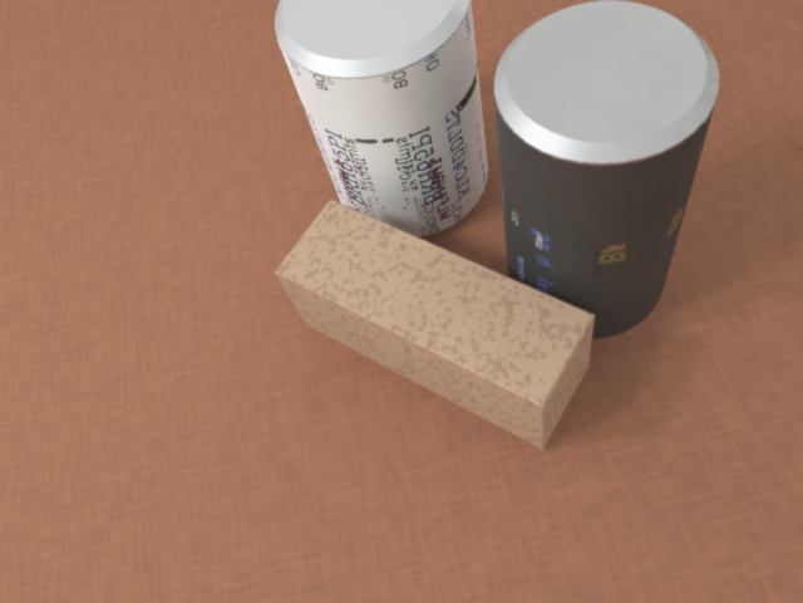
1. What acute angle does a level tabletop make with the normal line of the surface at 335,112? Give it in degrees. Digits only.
0
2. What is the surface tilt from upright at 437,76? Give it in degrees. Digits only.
0
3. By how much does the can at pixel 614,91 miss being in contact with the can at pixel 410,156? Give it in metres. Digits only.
0.028
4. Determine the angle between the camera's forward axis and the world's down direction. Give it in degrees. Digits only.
31
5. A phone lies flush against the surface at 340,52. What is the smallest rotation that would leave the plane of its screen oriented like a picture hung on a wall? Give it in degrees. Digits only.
90
